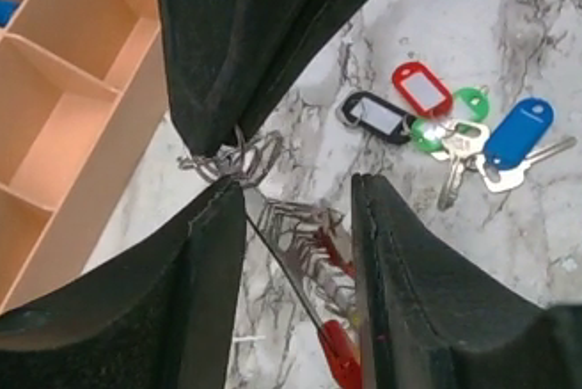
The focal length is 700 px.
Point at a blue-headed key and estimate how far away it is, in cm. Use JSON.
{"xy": [515, 137], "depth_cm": 37.1}
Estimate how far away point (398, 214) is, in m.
0.115
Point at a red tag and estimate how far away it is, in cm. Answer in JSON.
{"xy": [414, 80], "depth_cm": 41.0}
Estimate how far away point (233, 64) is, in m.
0.134
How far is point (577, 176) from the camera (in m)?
0.355
